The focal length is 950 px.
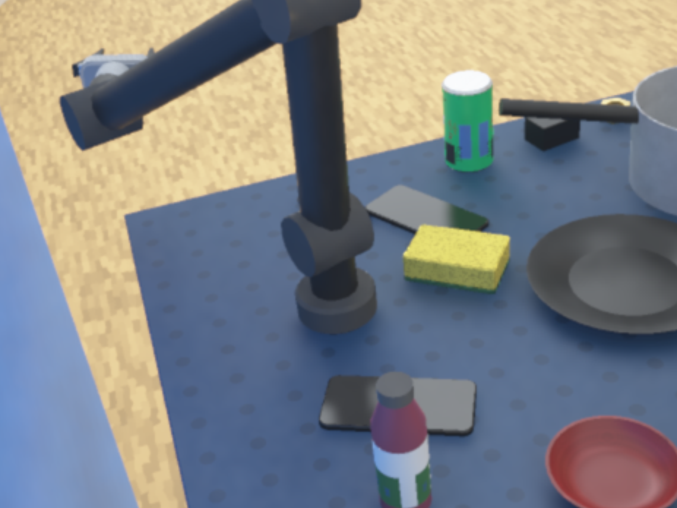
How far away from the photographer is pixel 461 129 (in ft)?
4.085

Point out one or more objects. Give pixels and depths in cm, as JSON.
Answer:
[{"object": "plate", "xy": [630, 273], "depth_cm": 106.2}, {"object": "box", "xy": [550, 132], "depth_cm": 129.8}]

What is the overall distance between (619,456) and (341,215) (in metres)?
0.355

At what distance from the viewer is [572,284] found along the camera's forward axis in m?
1.056

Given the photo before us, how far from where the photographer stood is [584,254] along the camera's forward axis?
3.607 ft

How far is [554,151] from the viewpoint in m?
1.307

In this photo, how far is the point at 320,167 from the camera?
0.926 metres

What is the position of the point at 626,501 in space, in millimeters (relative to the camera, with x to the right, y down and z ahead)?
(247, 212, 805)

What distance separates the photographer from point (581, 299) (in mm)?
1034

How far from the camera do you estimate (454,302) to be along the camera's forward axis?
106.0 cm

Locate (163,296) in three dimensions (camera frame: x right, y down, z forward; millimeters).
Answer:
(-209, 51, 1128)

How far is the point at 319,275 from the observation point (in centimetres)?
101.4
